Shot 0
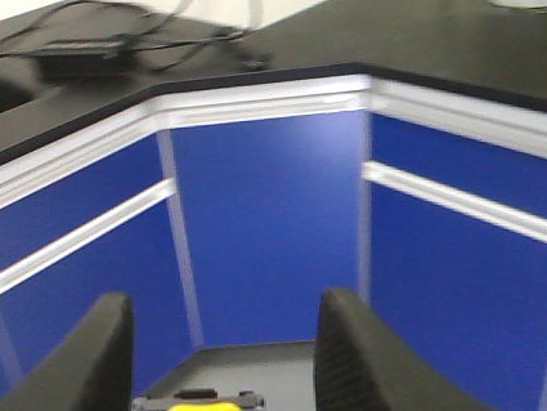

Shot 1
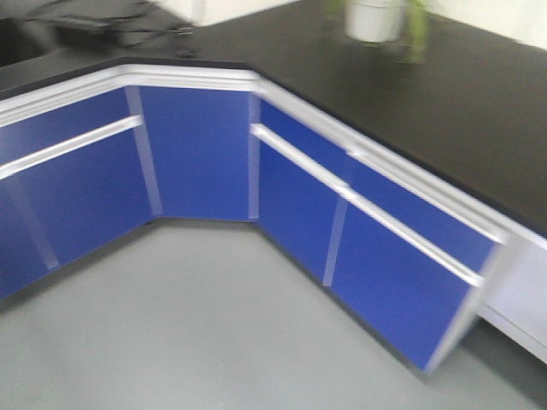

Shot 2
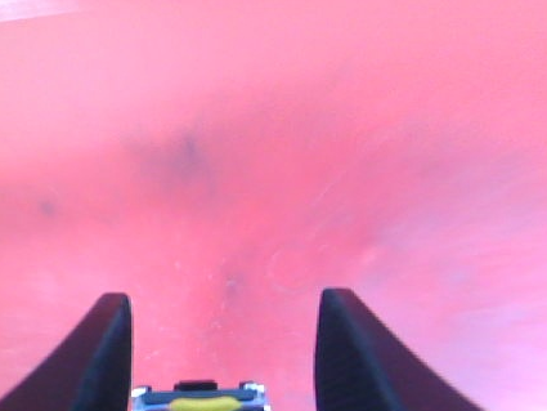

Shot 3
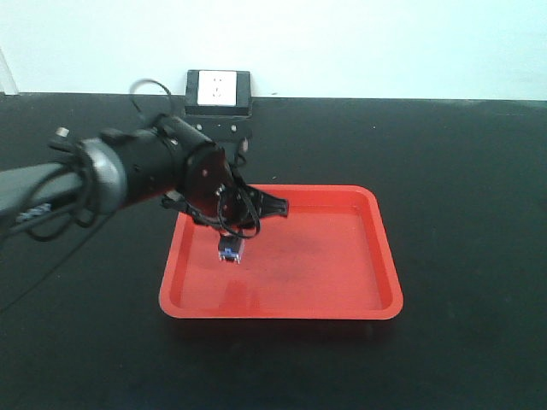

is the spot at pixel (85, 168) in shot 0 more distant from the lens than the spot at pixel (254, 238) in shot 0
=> no
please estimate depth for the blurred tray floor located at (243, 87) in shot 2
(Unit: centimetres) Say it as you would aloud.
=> twenty-three centimetres
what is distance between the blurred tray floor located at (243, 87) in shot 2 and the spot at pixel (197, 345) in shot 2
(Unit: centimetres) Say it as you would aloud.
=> nine centimetres
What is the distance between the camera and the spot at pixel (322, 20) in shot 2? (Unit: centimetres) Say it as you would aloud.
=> twenty-four centimetres
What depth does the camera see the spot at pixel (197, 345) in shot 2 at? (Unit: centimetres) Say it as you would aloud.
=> twenty-one centimetres
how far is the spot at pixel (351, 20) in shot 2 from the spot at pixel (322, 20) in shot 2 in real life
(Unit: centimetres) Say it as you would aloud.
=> one centimetre
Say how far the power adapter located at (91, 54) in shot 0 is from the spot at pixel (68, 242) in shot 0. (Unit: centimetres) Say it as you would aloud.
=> thirty-six centimetres
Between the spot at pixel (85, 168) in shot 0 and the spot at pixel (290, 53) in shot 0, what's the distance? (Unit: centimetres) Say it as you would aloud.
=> forty-four centimetres
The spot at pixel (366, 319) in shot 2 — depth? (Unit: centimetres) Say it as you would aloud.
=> eleven centimetres
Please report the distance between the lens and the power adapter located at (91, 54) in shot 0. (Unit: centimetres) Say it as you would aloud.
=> one hundred seventeen centimetres
